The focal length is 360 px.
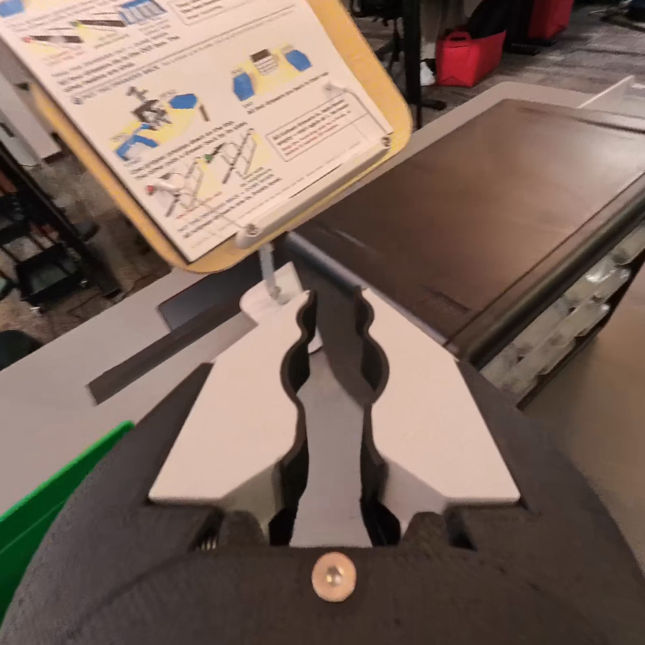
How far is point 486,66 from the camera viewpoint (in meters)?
2.48

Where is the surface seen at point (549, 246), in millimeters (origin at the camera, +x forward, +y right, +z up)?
(197, 130, 42)

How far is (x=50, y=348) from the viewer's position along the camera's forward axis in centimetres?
57.2

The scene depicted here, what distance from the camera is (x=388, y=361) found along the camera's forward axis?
94mm

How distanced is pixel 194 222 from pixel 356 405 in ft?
0.82

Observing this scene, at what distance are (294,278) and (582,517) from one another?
50.1 cm

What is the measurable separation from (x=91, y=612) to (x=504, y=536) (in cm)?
6.0

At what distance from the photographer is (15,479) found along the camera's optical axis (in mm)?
430

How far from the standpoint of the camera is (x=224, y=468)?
0.07m

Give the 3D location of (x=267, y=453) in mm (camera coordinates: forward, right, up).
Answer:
(70, -10, -26)

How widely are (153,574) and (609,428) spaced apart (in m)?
0.41

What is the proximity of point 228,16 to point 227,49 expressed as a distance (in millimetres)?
37

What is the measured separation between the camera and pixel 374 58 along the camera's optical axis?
43.0cm

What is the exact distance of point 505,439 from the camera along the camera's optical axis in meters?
0.07

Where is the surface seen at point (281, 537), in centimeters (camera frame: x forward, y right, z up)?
(32.4, -3.5, -20.0)

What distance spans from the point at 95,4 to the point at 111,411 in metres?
0.43

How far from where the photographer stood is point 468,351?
0.17 m

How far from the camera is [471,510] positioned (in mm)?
59
